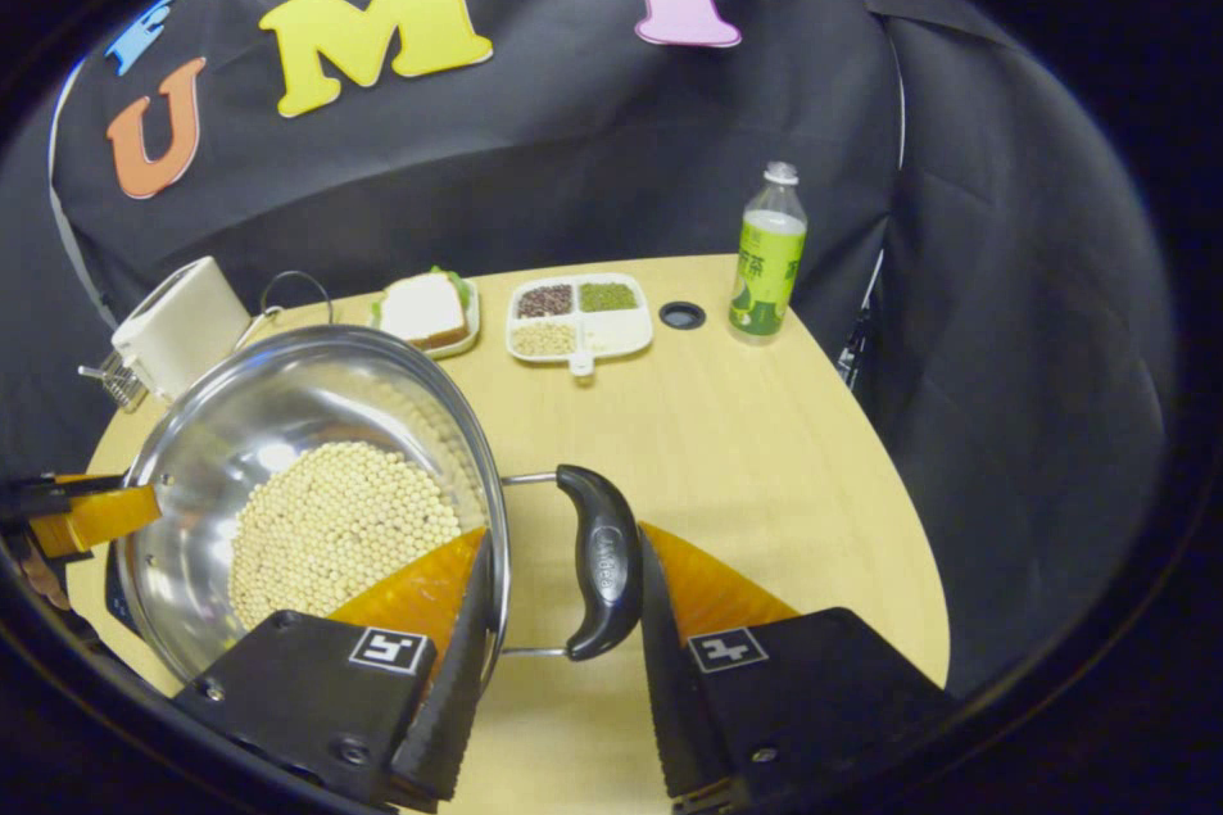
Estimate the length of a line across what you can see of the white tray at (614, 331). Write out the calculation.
True size ≈ 16.3 cm
Opposite edges: (506, 325), (652, 325)
Size in the image = 652 − 506 = 146 px
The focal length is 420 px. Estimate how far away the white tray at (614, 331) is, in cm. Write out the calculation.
Distance = focal length × true size / size in the image = 420 × 16.3 / 146 = 46.9 cm
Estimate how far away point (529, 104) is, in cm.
49.2
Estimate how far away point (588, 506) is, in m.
0.126
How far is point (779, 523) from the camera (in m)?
0.253
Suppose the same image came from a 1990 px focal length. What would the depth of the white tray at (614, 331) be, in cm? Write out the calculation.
Distance = focal length × true size / size in the image = 1990 × 16.3 / 146 = 222.2 cm
